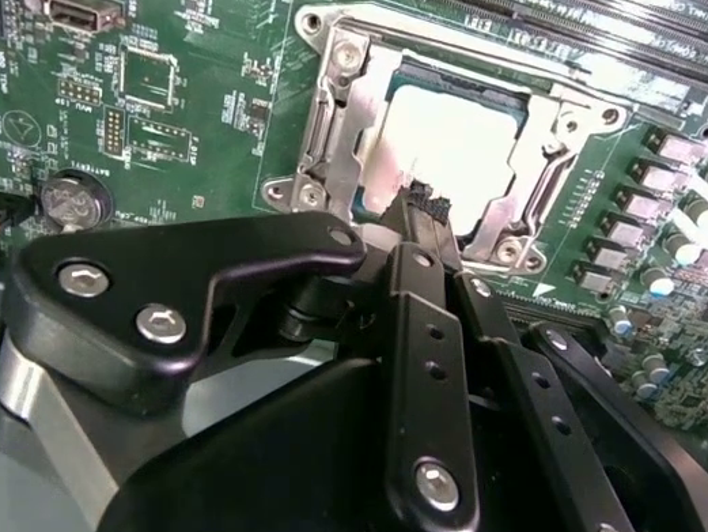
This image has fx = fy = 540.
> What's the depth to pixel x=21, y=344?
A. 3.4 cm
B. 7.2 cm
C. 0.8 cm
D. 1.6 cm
B. 7.2 cm
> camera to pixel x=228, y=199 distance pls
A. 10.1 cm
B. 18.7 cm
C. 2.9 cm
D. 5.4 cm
B. 18.7 cm
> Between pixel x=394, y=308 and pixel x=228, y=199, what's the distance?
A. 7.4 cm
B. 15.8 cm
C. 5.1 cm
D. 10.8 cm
D. 10.8 cm
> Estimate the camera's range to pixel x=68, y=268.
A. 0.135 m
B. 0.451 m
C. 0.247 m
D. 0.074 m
D. 0.074 m
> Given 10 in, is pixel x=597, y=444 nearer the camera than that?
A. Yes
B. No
A. Yes
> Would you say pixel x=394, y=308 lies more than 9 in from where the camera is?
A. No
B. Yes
A. No
